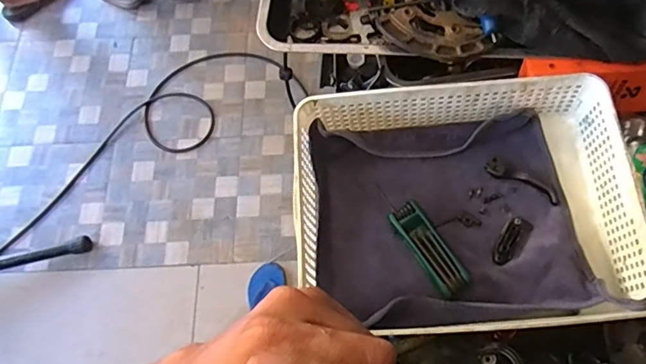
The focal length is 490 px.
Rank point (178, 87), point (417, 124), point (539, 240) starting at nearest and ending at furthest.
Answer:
point (539, 240) → point (417, 124) → point (178, 87)

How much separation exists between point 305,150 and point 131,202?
115.4 cm

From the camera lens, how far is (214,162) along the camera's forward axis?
1576mm

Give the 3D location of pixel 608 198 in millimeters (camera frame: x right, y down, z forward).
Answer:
(303, 18, 498)

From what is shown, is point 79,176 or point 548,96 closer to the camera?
point 548,96

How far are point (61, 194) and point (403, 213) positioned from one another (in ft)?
4.429

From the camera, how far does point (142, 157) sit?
1.601 metres

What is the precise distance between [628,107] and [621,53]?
90mm

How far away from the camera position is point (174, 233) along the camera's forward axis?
151.1 cm

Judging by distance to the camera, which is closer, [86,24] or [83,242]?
[83,242]

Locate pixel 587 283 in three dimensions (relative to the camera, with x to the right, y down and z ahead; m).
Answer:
(0.263, 0.102, 0.473)

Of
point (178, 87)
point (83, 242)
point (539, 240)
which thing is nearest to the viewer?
point (539, 240)

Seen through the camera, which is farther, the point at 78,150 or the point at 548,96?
the point at 78,150

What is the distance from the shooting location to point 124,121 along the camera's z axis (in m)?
1.644

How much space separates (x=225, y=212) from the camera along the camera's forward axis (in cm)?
152.0

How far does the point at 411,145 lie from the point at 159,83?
131.0 centimetres

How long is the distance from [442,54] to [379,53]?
71 millimetres

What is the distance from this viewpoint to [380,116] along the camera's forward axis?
56.4 cm

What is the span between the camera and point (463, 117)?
1.849 ft

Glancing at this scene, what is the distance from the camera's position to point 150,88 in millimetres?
1684

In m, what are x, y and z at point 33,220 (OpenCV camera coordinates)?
(-0.845, 0.110, 1.557)

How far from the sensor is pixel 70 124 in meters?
1.662

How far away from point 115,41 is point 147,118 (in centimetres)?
33.0
